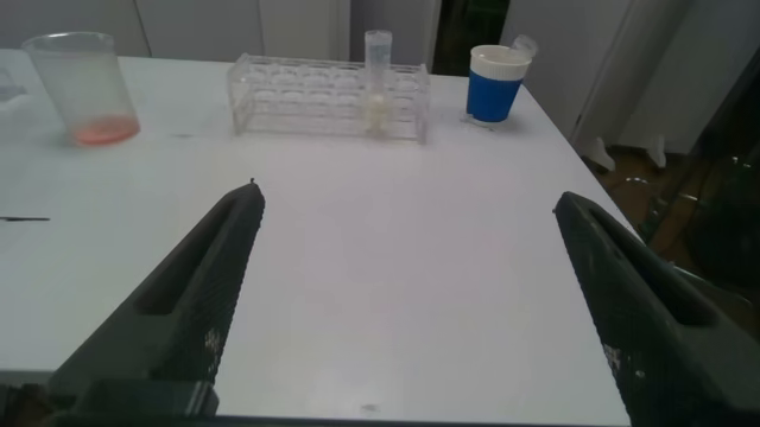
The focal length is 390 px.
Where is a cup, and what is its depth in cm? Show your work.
Location: (73, 57)
Edge pixels: (64, 33), (99, 145)
Span in the image = √((99 − 64)² + (145 − 33)²) = 117 px
True span ≈ 12.3 cm
Distance = focal length × true span / span in the image = 390 × 12.3 / 117 = 41.0 cm
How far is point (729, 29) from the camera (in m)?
1.539
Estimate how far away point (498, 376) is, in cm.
26.0
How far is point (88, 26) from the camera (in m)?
1.243
